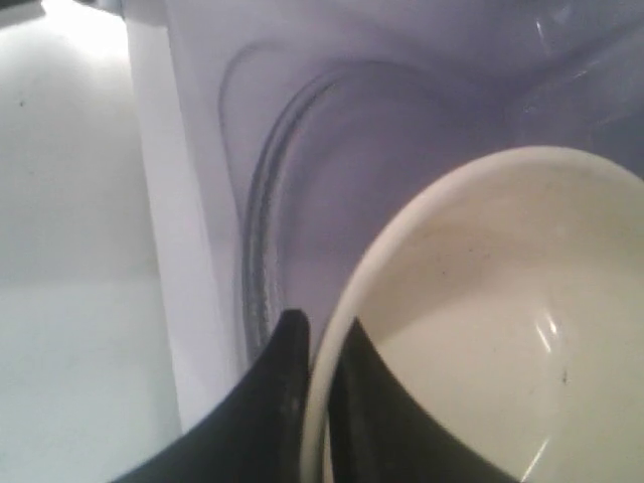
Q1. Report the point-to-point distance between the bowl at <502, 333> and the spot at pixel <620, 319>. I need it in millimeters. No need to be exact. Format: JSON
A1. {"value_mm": 35}

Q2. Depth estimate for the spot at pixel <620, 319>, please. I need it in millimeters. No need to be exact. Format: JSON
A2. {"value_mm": 154}

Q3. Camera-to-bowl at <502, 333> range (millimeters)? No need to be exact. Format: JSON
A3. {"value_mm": 157}

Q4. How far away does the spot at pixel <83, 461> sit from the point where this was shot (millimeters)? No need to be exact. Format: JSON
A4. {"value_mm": 139}

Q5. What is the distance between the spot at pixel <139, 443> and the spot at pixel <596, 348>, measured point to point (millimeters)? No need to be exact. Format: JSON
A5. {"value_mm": 144}

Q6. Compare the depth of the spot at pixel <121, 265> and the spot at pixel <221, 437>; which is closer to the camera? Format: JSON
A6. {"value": "spot at pixel <221, 437>"}

